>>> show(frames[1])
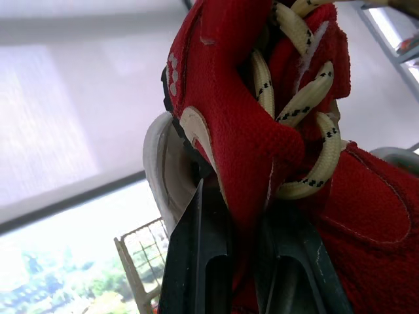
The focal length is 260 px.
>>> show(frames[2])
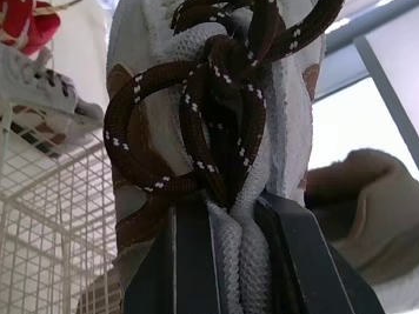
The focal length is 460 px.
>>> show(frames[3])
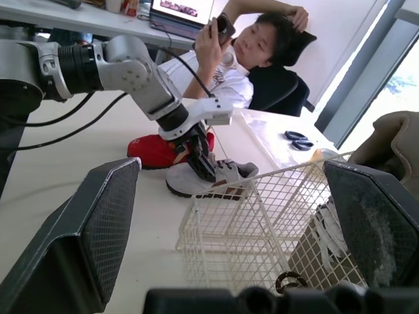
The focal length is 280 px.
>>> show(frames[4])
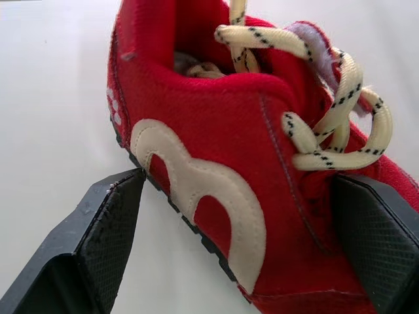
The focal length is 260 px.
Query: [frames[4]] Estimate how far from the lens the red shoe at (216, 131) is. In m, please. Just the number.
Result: 0.073
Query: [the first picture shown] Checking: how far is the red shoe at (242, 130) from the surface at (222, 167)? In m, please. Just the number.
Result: 0.013
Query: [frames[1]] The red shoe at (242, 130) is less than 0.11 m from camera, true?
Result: yes
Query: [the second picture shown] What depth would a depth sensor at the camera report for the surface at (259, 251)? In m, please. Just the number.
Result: 0.075
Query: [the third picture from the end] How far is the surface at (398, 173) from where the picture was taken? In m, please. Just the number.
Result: 0.257
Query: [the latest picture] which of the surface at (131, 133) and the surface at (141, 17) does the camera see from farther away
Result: surface at (131, 133)
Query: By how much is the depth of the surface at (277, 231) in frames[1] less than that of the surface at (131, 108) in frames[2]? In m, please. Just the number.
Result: 0.022
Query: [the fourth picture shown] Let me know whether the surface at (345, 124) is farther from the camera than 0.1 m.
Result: no
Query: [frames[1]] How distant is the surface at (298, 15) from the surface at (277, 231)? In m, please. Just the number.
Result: 0.058
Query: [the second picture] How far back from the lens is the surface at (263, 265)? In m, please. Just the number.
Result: 0.073
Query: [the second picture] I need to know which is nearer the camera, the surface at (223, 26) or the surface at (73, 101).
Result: surface at (223, 26)
